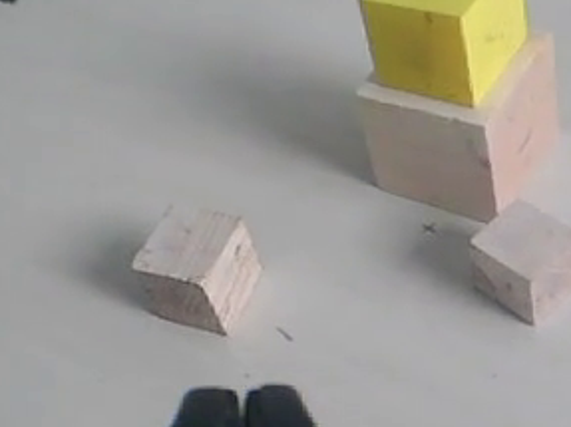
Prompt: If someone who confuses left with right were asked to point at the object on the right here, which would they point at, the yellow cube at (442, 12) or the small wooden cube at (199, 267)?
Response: The small wooden cube.

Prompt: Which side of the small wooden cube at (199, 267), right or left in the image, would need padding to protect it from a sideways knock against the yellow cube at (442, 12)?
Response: Right.

